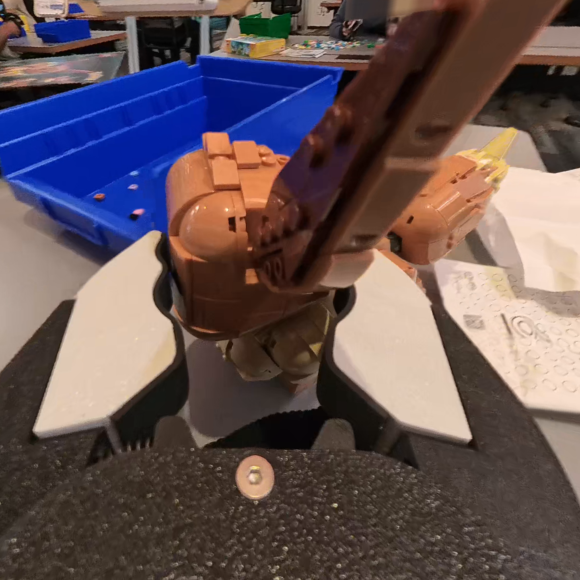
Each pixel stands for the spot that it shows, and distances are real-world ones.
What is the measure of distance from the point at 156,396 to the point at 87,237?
23.0 cm

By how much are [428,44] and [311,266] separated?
1.80 inches

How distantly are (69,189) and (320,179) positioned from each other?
356 millimetres

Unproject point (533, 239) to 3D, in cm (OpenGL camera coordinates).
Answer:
(16.2, 3.6, -23.4)

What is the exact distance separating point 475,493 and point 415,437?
11 mm

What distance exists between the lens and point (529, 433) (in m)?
0.070

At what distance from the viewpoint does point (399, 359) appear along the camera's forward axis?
0.080 m

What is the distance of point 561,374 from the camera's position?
0.648 feet

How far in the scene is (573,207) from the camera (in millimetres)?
289

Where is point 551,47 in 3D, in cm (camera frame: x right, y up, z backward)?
(98.6, 93.0, -123.7)

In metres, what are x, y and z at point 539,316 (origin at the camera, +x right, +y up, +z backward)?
(0.156, -0.014, -0.226)

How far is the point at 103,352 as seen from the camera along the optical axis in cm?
7.1

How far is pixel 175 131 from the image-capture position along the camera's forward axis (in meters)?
0.400

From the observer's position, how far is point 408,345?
83 millimetres

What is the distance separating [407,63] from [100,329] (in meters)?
0.082

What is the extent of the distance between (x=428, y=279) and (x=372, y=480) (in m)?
0.227

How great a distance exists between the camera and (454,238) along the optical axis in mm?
179

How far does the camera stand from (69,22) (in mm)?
1809
